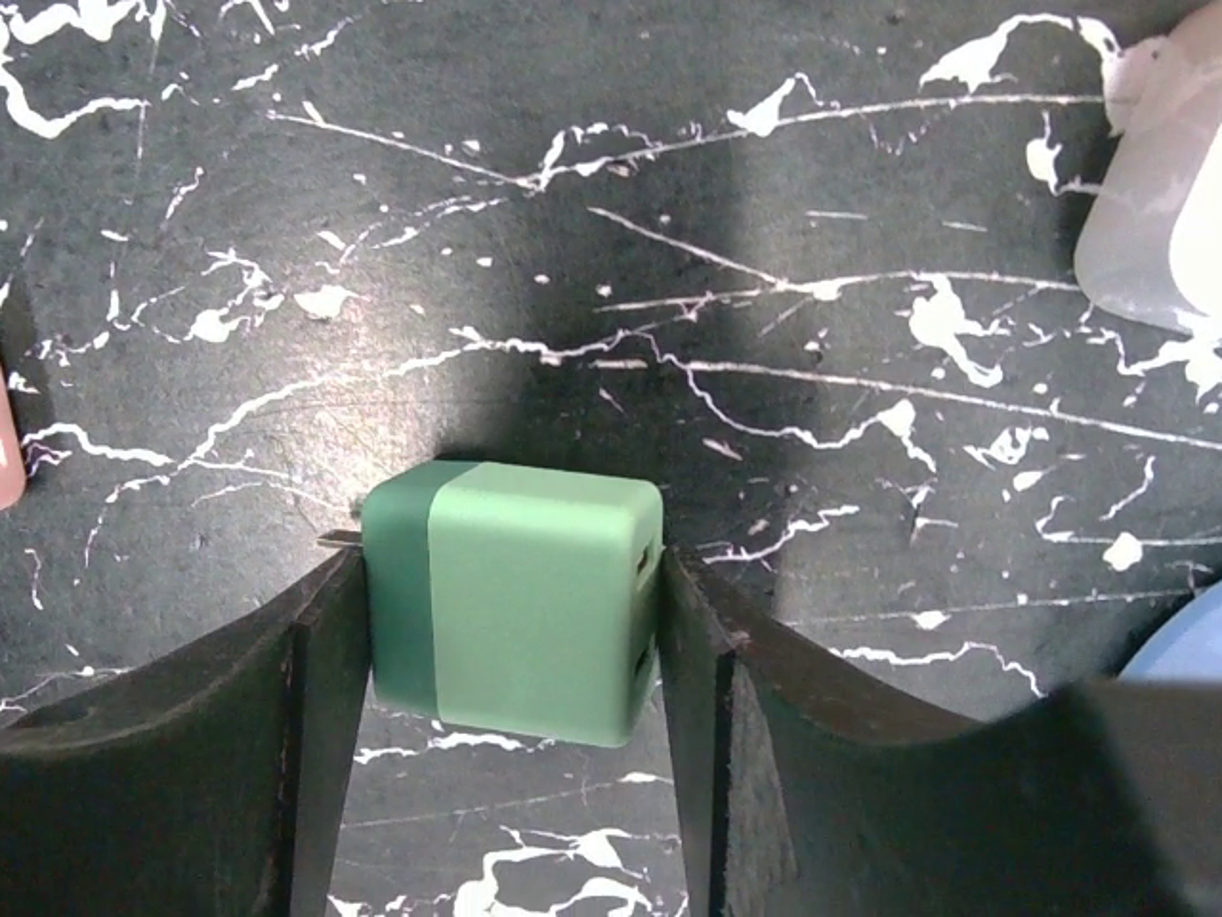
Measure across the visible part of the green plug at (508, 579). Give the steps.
True size ≈ 4.4 cm
Opposite edges: (491, 730), (521, 466)
Size in pixels = √((521 - 491)² + (730 - 466)²) = 266 px
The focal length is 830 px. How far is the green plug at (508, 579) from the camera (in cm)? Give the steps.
Depth = focal length · true size / size in pixels = 830 · 4.4 / 266 = 13.7 cm
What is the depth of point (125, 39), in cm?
14.3
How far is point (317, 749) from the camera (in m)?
0.102
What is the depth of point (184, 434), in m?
0.159
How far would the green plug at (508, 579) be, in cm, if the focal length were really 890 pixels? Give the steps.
Depth = focal length · true size / size in pixels = 890 · 4.4 / 266 = 14.7 cm
